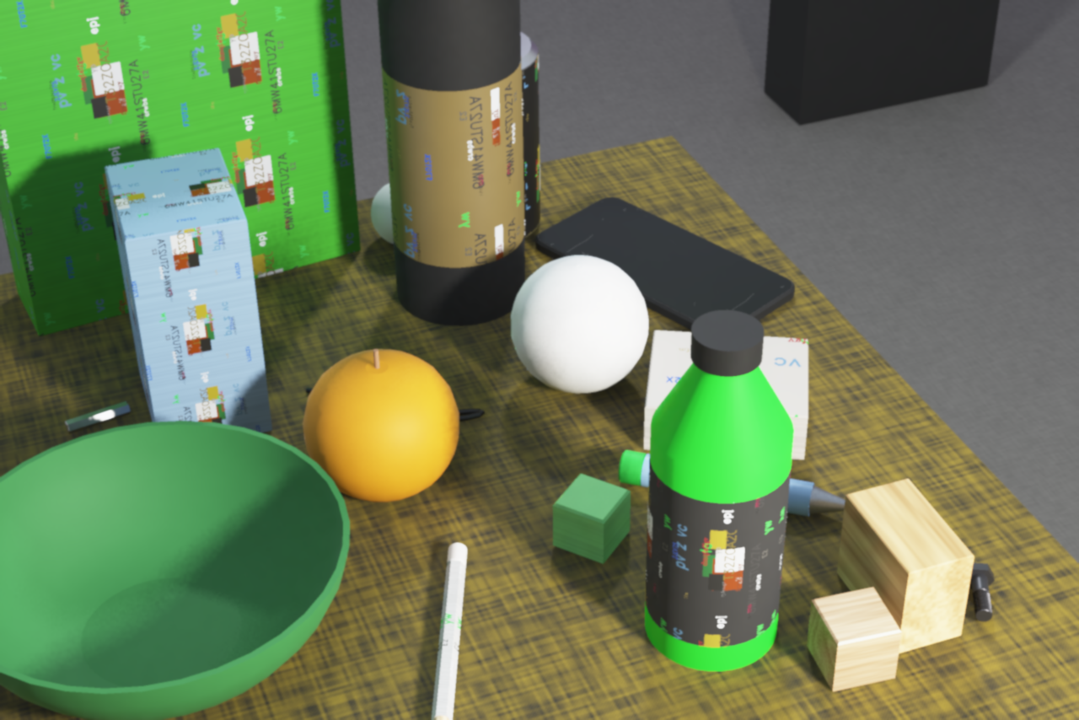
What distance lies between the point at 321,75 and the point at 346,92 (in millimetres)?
20

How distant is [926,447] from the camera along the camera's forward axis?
3.148ft

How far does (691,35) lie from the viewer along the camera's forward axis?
9.403 ft

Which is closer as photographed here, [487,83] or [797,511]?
[797,511]

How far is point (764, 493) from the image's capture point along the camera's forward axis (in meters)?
0.775

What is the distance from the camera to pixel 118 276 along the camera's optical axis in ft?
3.456

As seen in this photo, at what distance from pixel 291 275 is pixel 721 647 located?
1.326 feet

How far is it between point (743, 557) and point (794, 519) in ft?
0.422

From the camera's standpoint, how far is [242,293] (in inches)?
36.34

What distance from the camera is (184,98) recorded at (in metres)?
1.013

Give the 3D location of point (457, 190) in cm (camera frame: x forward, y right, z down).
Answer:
(100.3, -4.5, -9.3)

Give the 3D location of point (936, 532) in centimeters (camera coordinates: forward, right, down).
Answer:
(83.0, 18.0, 7.8)

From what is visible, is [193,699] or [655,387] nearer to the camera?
[193,699]

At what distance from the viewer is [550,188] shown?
1181mm

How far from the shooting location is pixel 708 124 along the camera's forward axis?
103.59 inches

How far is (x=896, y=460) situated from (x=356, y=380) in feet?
0.928

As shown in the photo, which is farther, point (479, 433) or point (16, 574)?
point (479, 433)
